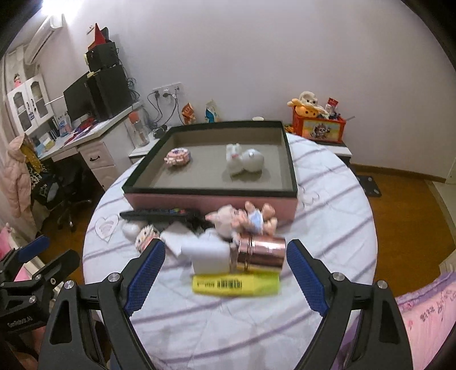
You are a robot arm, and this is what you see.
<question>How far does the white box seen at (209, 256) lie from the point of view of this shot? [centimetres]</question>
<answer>18.6cm</answer>
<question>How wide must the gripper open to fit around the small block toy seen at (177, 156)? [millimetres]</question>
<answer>61mm</answer>
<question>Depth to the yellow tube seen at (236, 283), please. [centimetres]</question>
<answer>18.3cm</answer>
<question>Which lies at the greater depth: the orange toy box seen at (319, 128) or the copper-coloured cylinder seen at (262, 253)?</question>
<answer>the orange toy box</answer>
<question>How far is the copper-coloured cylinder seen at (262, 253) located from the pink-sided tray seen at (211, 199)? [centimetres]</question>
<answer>10.3cm</answer>
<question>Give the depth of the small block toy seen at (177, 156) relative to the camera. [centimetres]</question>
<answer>36.0cm</answer>
